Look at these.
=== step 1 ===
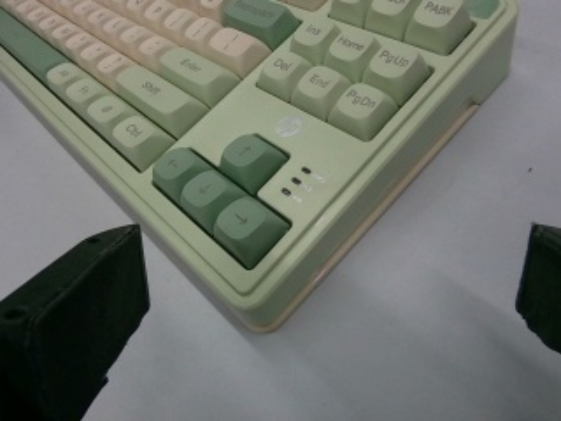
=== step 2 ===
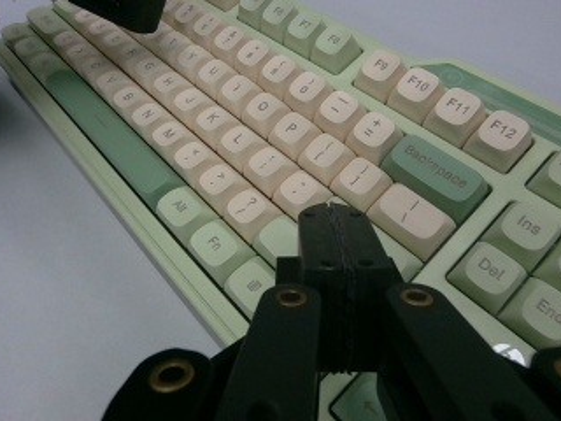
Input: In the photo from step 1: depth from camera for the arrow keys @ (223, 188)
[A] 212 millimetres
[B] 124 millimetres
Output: B
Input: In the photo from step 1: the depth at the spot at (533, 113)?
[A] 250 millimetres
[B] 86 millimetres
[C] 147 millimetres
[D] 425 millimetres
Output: C
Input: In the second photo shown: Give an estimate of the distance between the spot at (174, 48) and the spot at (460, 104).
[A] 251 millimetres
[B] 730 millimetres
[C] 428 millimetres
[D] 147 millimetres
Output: D
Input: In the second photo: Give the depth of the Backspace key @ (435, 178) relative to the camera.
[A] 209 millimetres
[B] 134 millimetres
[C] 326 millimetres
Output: B
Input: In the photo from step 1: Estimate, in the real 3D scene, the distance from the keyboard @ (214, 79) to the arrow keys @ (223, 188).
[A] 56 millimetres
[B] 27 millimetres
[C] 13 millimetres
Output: A
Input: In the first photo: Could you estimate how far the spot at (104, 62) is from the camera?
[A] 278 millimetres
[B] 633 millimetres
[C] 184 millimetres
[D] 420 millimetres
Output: C
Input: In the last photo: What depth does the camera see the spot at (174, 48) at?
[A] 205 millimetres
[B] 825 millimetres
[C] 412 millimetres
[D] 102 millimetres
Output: A
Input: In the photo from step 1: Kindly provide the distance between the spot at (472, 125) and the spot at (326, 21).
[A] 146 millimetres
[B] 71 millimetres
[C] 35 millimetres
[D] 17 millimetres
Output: B
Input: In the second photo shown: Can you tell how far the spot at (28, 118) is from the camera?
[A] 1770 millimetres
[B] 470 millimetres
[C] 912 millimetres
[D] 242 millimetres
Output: D
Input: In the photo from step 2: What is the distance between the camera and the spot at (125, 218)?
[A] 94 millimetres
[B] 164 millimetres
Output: B
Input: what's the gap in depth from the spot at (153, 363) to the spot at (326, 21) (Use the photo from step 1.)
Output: 21 millimetres.
